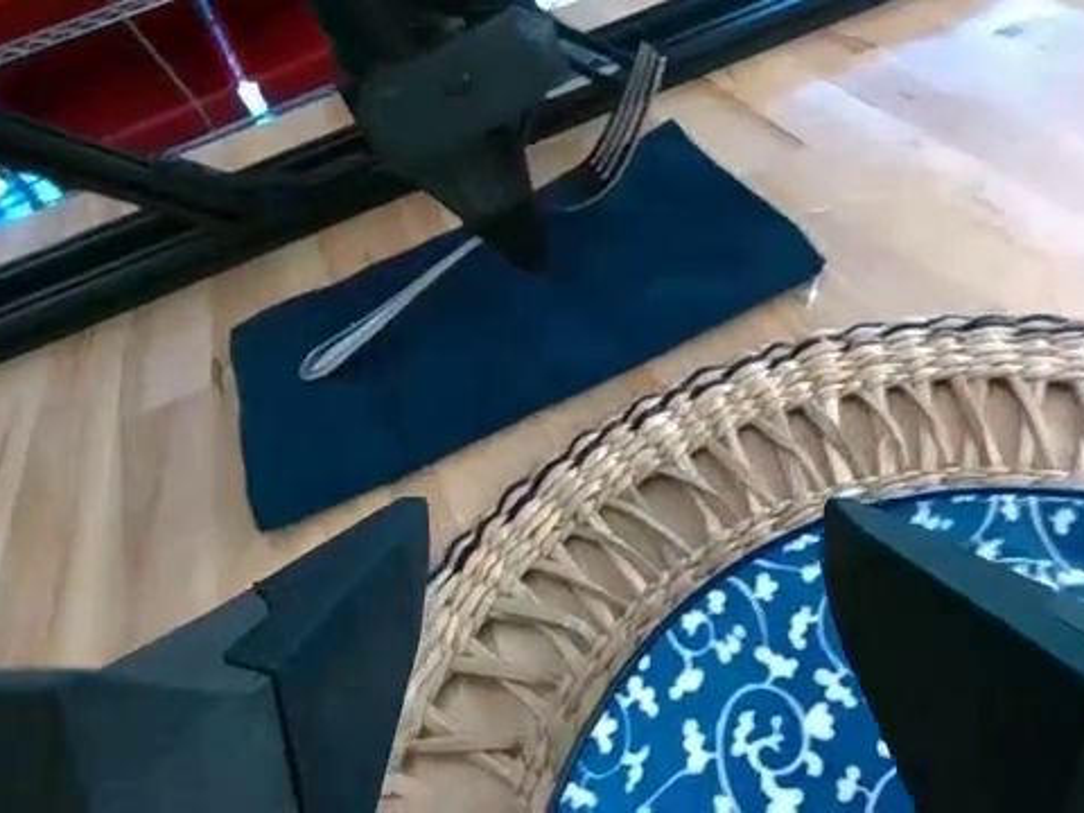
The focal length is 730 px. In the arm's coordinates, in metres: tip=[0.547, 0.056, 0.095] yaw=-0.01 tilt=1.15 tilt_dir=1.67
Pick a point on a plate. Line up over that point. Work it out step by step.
Plate: at (780, 678)
Going straight down, the gripper lands at: (707, 746)
Error right in the image ~ 0.020 m
Error up in the image ~ 0.015 m
Image right, in the arm's axes = (cos(yaw), sin(yaw)) = (cos(-0.01), sin(-0.01)) = (1.000, -0.010)
Image up, in the arm's axes = (-sin(yaw), cos(yaw)) = (0.010, 1.000)
Move = error right * image right + error up * image up = 0.020 * (1.000, -0.010) + 0.015 * (0.010, 1.000) = (0.020, 0.015) m
Goal = tip + move = (0.547, 0.056) + (0.020, 0.015) = (0.567, 0.071) m
Distance to move = sqrt(0.020**2 + 0.015**2) = 0.025 m
Already lined up (within 0.02 m)? 0.025 >= 0.02, so no
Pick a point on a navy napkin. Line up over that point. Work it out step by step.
Navy napkin: at (525, 339)
Going straight down, the gripper lands at: (707, 746)
Error right in the image ~ -0.054 m
Error up in the image ~ 0.166 m
Image right, in the arm's axes = (cos(yaw), sin(yaw)) = (cos(-0.01), sin(-0.01)) = (1.000, -0.010)
Image up, in the arm's axes = (-sin(yaw), cos(yaw)) = (0.010, 1.000)
Move = error right * image right + error up * image up = -0.054 * (1.000, -0.010) + 0.166 * (0.010, 1.000) = (-0.052, 0.167) m
Goal = tip + move = (0.547, 0.056) + (-0.052, 0.167) = (0.495, 0.223) m
Distance to move = sqrt((-0.052)**2 + 0.167**2) = 0.175 m
Already lined up (within 0.02 m)? 0.175 >= 0.02, so no
